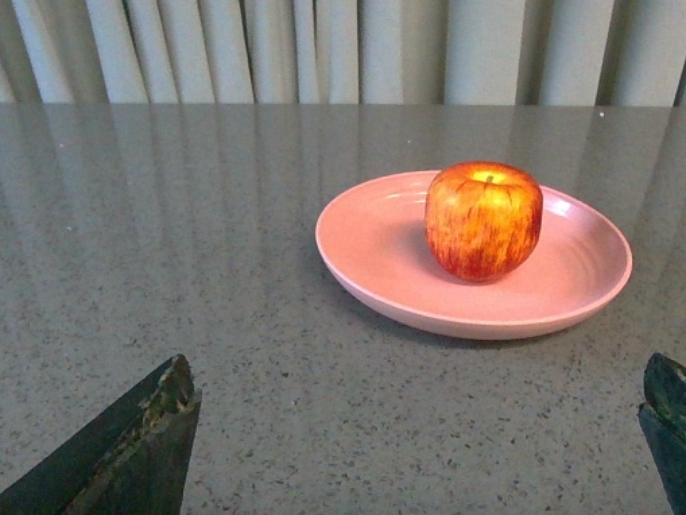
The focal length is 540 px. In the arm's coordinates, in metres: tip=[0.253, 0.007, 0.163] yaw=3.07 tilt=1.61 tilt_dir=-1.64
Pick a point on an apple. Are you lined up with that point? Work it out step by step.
Apple: pixel (481, 220)
Going straight down, the gripper lands: below the image
Error right in the image ≈ 0.059 m
Error up in the image ≈ 0.186 m
Image right, in the arm's axes = (cos(yaw), sin(yaw)) = (cos(3.07), sin(3.07)) = (-0.997, 0.072)
Image up, in the arm's axes = (-sin(yaw), cos(yaw)) = (-0.072, -0.997)
Move = error right * image right + error up * image up = 0.059 * (-0.997, 0.072) + 0.186 * (-0.072, -0.997) = (-0.072, -0.181) m
Target = tip + move = (0.253, 0.007) + (-0.072, -0.181) = (0.181, -0.174) m
Length of the move = sqrt((-0.072)^2 + (-0.181)^2) = 0.195 m
Lined up (within 0.02 m)? 0.195 >= 0.02, so no
